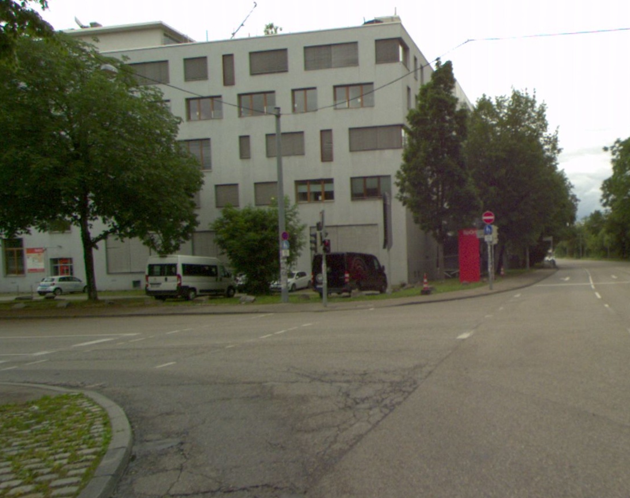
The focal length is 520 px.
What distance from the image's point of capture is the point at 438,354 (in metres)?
9.70

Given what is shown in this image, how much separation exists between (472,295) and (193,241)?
3118cm

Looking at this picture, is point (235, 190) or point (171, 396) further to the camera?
point (235, 190)

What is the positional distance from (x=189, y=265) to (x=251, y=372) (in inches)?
968

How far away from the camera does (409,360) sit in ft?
31.0

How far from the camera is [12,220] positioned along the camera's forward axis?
3924 cm

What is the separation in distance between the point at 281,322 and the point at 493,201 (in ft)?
84.0

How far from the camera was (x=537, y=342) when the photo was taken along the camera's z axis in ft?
30.8

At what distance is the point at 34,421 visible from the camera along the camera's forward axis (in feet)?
25.8

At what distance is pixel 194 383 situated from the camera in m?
9.72

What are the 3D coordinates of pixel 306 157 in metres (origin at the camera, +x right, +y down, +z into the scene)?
(-0.05, -7.34, 45.05)

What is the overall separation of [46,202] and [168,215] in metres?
5.63

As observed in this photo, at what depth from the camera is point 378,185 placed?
42.7 meters

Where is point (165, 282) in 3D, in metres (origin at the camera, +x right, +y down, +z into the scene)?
(-7.02, 1.83, 30.71)

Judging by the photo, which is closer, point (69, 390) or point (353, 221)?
point (69, 390)

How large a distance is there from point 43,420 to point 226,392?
7.10ft

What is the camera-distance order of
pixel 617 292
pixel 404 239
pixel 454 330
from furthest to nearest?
pixel 404 239, pixel 617 292, pixel 454 330

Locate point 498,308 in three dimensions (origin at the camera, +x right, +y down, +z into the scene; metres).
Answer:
(5.98, 1.94, 16.17)

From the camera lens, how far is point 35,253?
186 feet

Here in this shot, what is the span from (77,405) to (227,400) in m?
2.09

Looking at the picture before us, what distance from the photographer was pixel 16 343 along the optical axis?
64.5ft

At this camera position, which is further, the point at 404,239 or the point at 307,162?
the point at 307,162

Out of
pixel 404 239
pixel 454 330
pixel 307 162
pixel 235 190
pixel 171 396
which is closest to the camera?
pixel 171 396
